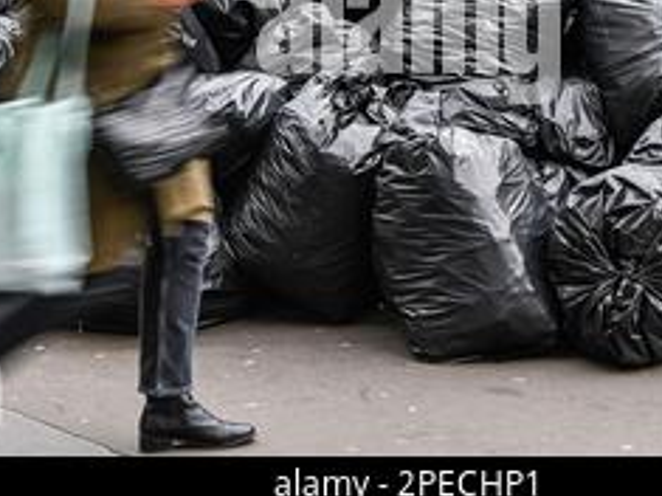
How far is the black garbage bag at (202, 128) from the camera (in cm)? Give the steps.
Endpoints: (113, 163), (281, 79)
Actual span ≈ 36.7 cm
Apparent span = √((281 − 113)² + (163 − 79)²) = 188 px
Focal length ≈ 1580 px
Distance = focal length × actual span / apparent span = 1580 × 36.7 / 188 = 308.4 cm
